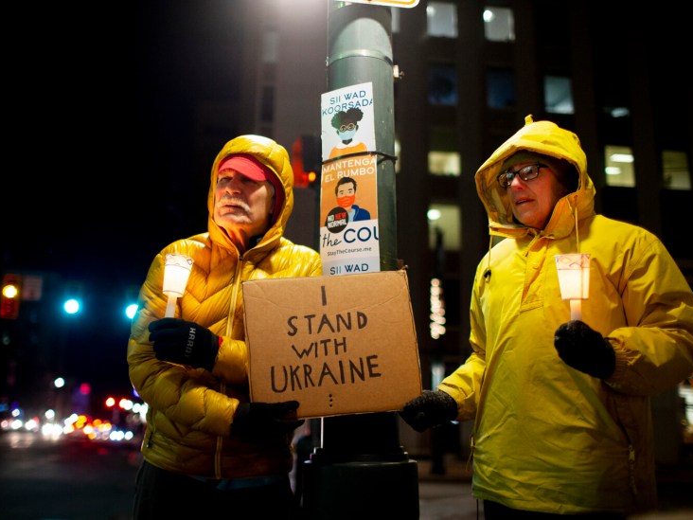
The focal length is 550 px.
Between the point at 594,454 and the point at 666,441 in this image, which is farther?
the point at 666,441

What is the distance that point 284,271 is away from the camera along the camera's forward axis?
3.03 meters

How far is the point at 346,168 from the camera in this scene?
128 inches

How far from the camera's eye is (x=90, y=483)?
46.0ft

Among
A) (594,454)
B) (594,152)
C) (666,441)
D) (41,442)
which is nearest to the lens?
(594,454)

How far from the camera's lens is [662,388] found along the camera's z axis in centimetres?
225

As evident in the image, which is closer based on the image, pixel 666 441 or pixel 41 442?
pixel 666 441

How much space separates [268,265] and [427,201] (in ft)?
74.2

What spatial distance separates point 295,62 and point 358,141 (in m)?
24.6

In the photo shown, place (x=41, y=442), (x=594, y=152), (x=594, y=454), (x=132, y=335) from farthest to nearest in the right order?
1. (x=41, y=442)
2. (x=594, y=152)
3. (x=132, y=335)
4. (x=594, y=454)

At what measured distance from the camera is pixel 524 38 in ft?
88.0

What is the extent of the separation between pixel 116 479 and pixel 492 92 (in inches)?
898

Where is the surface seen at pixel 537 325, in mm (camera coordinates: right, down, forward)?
(865, 296, 2498)

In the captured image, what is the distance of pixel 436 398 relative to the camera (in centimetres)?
264

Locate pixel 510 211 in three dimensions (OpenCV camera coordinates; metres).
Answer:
(0.94, -0.28, 3.16)

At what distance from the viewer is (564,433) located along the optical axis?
7.56 feet

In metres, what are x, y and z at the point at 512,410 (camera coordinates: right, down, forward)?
(0.75, 0.68, 2.49)

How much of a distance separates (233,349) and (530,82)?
27173 mm

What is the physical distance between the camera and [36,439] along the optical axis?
37966 millimetres

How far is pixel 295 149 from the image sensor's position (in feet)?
29.5

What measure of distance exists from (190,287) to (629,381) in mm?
2073

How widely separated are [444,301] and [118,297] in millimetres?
29027

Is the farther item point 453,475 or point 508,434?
point 453,475
